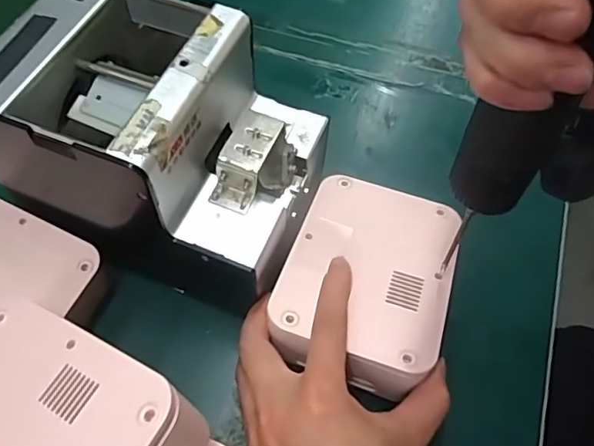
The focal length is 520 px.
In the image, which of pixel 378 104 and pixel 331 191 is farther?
pixel 378 104

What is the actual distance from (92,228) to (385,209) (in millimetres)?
193

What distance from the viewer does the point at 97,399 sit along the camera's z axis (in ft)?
0.729

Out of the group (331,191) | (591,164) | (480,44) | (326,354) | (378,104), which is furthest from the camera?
(378,104)

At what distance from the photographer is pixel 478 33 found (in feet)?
0.591

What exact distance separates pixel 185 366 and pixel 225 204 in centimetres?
11.6

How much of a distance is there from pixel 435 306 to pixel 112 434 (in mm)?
188

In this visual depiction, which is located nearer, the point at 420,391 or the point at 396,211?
the point at 420,391

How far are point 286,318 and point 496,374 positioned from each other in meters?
0.136

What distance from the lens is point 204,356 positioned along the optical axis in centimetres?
35.1

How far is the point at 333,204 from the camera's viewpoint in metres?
0.352

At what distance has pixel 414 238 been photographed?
338mm

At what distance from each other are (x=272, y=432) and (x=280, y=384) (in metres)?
0.024

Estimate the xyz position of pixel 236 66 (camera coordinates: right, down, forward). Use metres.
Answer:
(-0.038, -0.099, 0.329)

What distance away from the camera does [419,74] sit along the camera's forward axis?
48.5cm

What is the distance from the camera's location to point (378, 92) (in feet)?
1.547

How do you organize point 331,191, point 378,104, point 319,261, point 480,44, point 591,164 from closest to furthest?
1. point 480,44
2. point 591,164
3. point 319,261
4. point 331,191
5. point 378,104

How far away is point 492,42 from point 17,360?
0.249 meters

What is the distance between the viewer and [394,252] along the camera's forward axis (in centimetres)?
33.1

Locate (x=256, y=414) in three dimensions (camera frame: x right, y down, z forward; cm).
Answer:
(-2.1, 9.8, 27.2)

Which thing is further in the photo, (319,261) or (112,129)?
(319,261)

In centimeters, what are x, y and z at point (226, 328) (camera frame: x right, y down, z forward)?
(-4.8, 7.1, 35.7)

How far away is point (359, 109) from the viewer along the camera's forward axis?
0.463m
